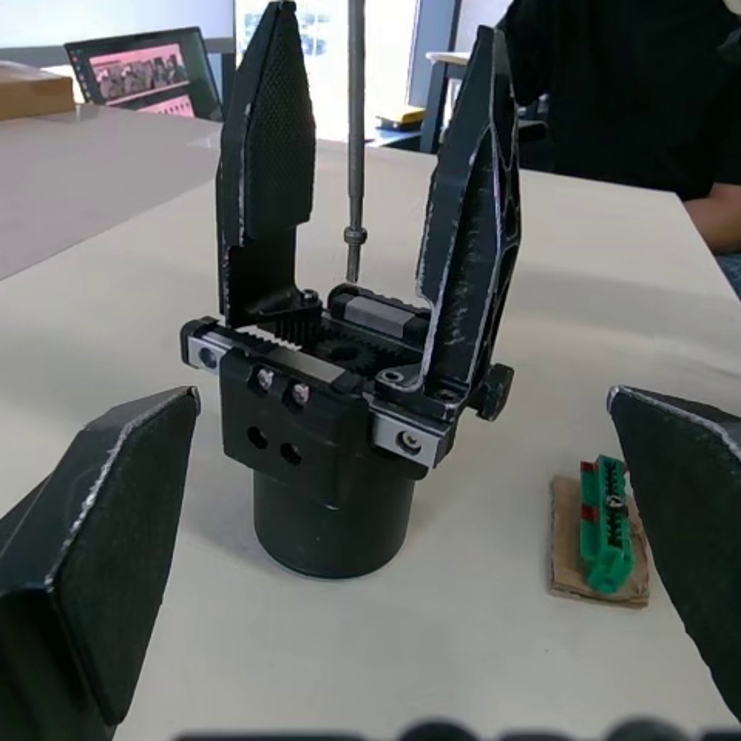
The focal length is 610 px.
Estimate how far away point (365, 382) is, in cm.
13.9
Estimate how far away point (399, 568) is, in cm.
17.7
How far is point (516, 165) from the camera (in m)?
0.117
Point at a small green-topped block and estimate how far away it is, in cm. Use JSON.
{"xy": [607, 539], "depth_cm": 17.0}
